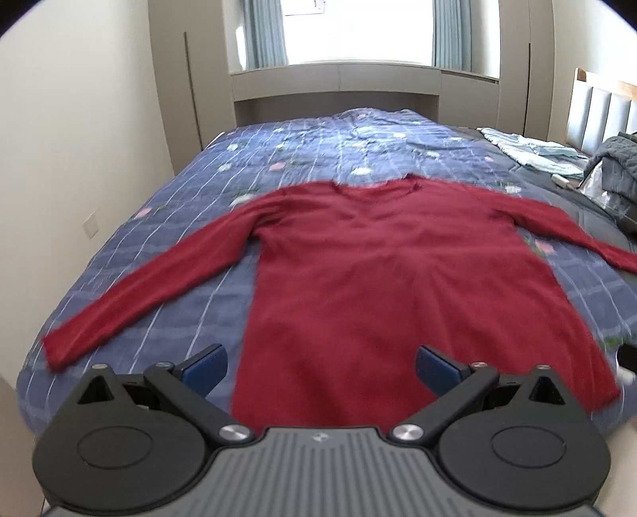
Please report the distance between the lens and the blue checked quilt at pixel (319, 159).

30.5 in

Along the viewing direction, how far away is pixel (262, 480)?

1.8 in

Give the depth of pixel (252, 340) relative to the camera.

11.0 in

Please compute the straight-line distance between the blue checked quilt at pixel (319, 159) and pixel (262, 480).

32.0 in

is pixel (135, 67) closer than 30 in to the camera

nope

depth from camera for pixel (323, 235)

17.2 in

